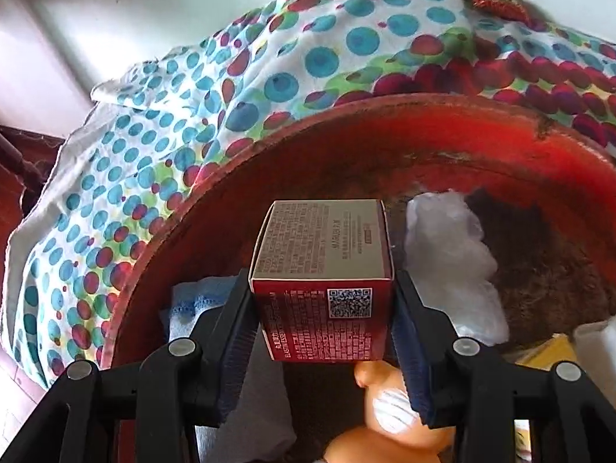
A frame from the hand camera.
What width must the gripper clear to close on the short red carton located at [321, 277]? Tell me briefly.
Best guess: 0.042 m.
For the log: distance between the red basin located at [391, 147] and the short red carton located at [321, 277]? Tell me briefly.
It's about 0.124 m.
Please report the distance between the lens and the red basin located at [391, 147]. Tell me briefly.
Looks like 0.207 m.
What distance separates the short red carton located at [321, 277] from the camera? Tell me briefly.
Close to 0.102 m.
